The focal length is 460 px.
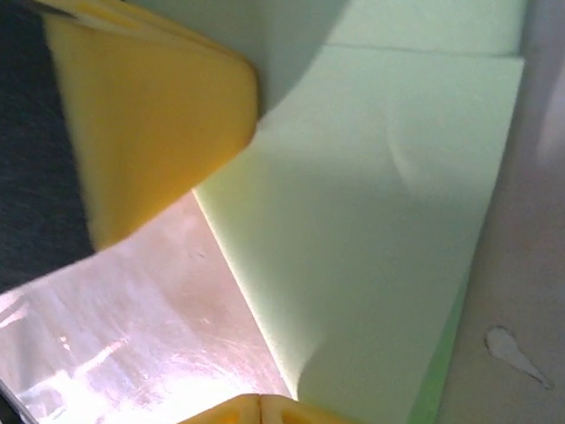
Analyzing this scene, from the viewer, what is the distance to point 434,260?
0.08 metres

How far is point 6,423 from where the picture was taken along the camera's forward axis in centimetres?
30.2

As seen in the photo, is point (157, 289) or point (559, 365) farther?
point (157, 289)

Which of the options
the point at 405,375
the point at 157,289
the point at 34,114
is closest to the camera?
the point at 34,114

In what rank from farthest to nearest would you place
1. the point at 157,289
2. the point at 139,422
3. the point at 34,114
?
the point at 139,422, the point at 157,289, the point at 34,114

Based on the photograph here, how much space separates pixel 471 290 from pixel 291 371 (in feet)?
0.16

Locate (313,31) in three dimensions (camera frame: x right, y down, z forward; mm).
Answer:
(5, -31, 82)

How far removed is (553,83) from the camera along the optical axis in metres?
0.06

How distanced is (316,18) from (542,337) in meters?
0.06

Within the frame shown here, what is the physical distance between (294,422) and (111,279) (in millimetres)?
99

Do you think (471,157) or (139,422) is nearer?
(471,157)

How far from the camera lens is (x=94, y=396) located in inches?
7.75

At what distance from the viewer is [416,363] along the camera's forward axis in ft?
0.28

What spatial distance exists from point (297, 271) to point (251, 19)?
0.05 m

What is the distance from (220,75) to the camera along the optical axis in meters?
0.08

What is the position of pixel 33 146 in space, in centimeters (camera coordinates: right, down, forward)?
(-3.4, -0.9, 6.2)

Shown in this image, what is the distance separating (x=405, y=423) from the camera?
0.303 ft

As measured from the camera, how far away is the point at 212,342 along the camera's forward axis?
12.7cm

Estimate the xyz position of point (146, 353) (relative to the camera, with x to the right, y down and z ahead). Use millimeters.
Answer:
(-47, 49, 154)

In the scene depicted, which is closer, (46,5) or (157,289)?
(46,5)

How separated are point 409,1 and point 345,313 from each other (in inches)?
2.24

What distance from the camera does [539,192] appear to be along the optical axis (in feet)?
0.22

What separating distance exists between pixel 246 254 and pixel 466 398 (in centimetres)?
5.4
